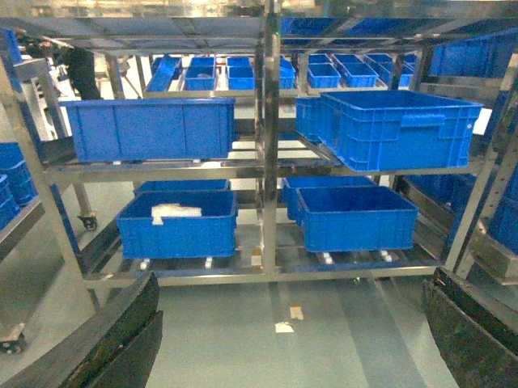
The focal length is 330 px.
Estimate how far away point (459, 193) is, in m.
1.340
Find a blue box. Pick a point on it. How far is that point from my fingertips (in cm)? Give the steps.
Where the fingertips would meet: pixel (295, 276), depth ≈ 10.0 cm
Blue box: pixel (188, 128), depth ≈ 93.8 cm
Forward = object depth - fingertip depth = 93.8 - 10.0 = 83.8 cm
Right of the fingertips ≈ -23.4 cm
Down from the fingertips ≈ -23.5 cm
Distance = √(forward² + right² + down²) = √(83.8² + (-23.4)² + (-23.5)²) = 90.1 cm
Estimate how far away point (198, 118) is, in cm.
92.8
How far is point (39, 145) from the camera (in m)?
0.899
